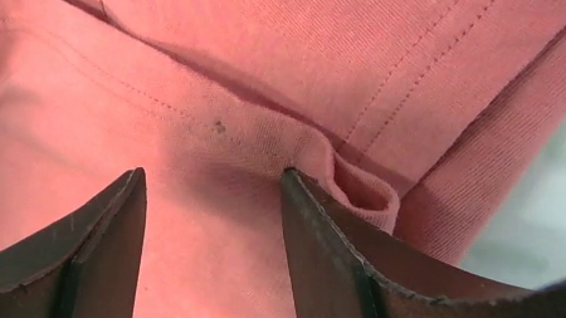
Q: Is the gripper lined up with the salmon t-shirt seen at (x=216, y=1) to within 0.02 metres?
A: nope
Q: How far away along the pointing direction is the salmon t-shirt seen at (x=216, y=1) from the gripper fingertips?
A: 0.04 metres.
